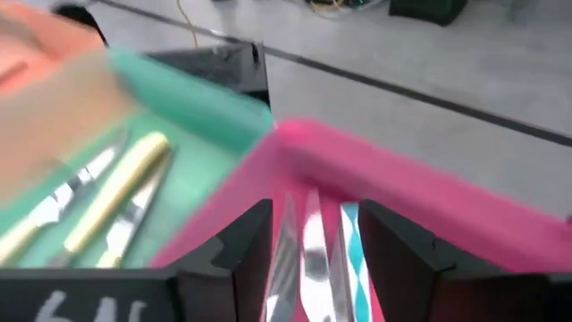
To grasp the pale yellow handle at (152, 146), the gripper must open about 1.8 cm.
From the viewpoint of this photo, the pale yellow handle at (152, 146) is 25.5 cm away.
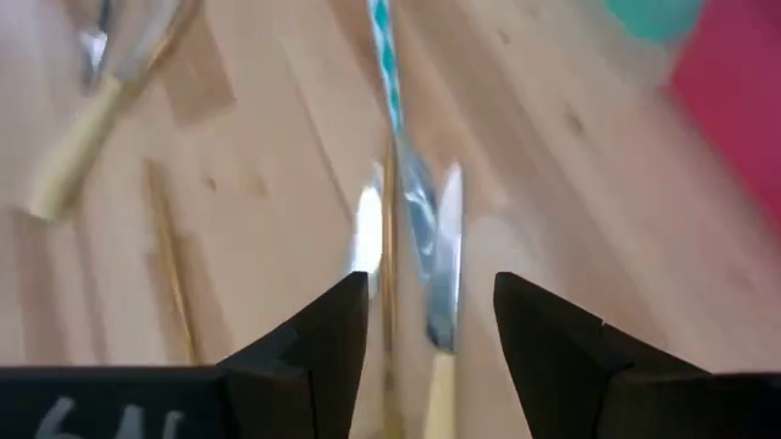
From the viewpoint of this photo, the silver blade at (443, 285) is 22.3 cm away.
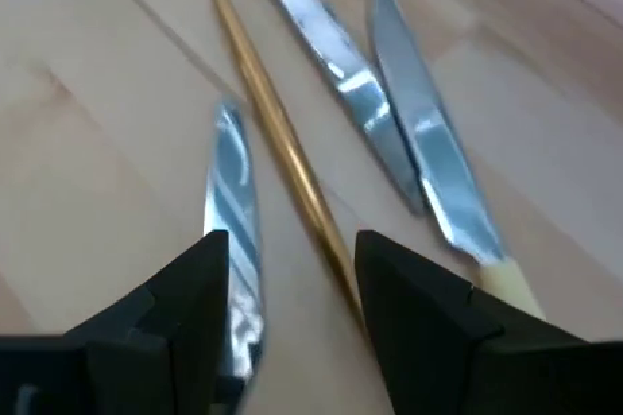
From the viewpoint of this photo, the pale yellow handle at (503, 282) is 13.0 cm away.
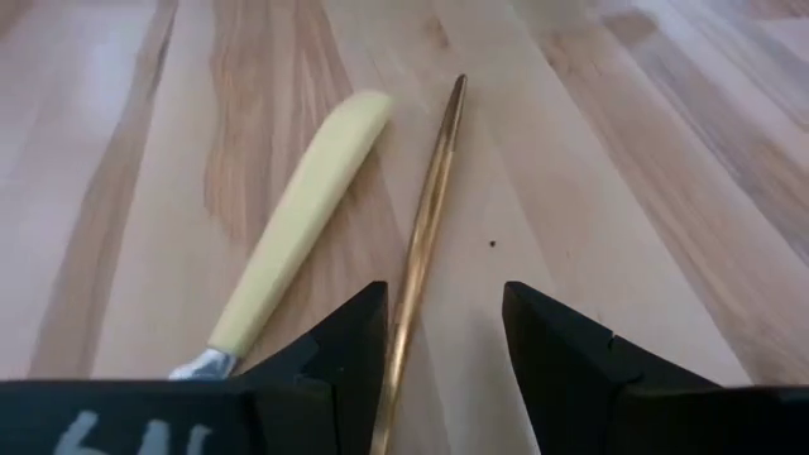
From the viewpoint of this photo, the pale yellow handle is 14.3 cm away.
